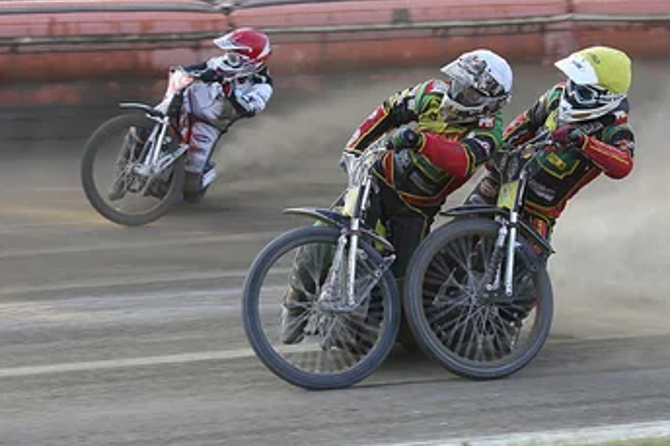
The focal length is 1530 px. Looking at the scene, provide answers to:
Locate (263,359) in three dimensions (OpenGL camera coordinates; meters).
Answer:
(-0.34, -0.65, -7.39)

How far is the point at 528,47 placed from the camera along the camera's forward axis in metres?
14.3

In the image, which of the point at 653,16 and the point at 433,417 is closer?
the point at 433,417

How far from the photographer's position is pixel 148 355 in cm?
822

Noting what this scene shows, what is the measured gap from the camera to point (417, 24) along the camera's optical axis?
46.6ft

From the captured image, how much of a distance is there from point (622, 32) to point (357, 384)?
25.7ft

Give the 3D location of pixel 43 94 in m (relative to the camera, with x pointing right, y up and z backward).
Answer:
(-2.60, 1.15, -13.82)

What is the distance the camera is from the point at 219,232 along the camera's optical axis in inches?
454

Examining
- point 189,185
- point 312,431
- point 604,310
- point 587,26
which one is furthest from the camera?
point 587,26

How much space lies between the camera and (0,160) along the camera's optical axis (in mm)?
13586

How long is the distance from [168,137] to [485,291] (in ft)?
14.7

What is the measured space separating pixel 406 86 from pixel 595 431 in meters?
7.79

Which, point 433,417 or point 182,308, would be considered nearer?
point 433,417

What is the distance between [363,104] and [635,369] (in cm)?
664

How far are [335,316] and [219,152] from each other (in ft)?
19.2

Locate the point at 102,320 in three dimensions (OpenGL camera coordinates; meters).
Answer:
(-1.34, -0.56, -8.99)

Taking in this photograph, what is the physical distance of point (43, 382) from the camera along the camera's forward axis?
25.2 ft

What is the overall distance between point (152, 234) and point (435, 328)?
4.12 m

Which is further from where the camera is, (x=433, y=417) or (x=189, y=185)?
(x=189, y=185)

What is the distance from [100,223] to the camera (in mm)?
11718

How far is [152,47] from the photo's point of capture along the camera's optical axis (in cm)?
1380

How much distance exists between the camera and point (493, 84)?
302 inches

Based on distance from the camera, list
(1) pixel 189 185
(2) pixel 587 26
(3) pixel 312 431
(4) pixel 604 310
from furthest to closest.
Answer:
(2) pixel 587 26, (1) pixel 189 185, (4) pixel 604 310, (3) pixel 312 431
